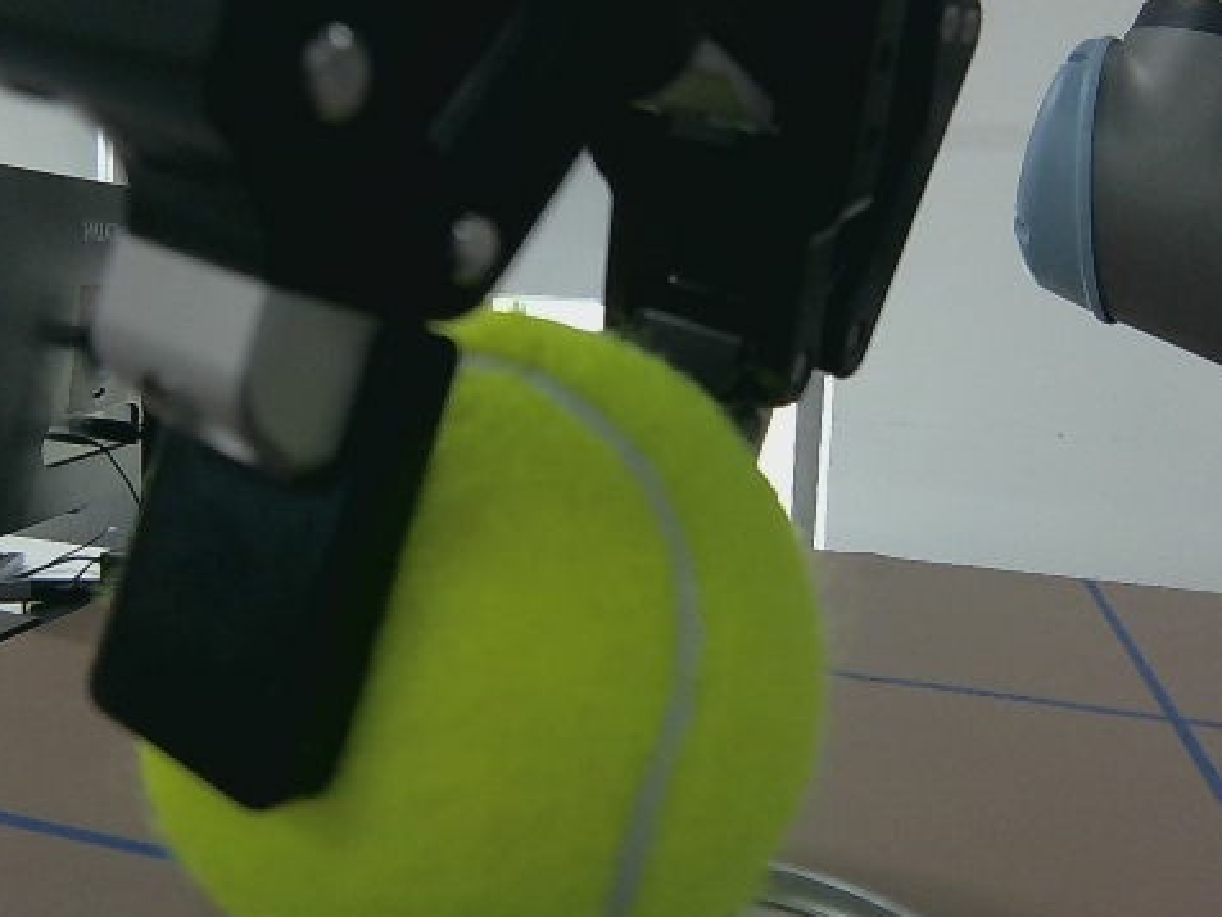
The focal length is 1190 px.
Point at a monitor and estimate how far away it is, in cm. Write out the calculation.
Position in the image: (16, 435)
Opposite edges: (9, 533), (44, 173)
Size in pixels = √((44 - 9)² + (533 - 173)²) = 362 px
Physical size ≈ 31.2 cm
Distance = focal length · physical size / size in pixels = 1190 · 31.2 / 362 = 102.6 cm
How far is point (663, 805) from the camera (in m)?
0.098
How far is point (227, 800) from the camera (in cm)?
9.7
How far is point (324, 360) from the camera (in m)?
0.088
